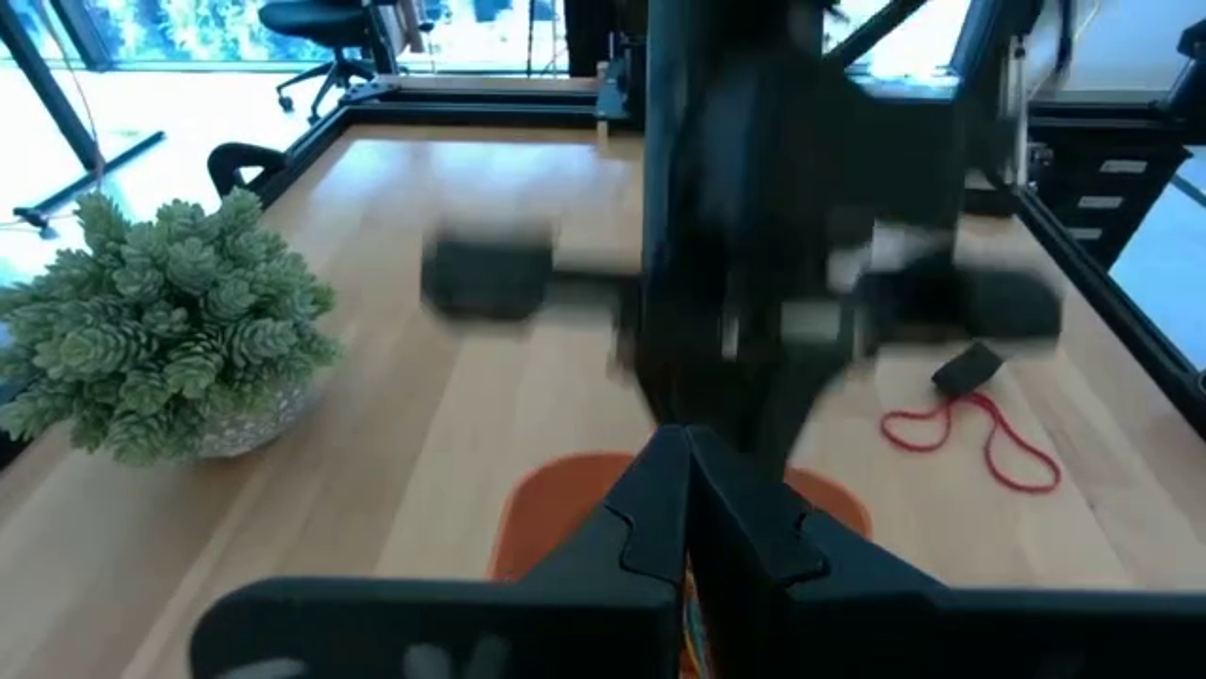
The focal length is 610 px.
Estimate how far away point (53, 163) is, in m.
2.518
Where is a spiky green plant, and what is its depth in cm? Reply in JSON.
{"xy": [164, 336], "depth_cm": 27.8}
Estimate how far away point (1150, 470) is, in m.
0.347
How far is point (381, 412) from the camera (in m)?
0.384
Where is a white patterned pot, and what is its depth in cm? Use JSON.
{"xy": [240, 432], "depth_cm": 33.4}
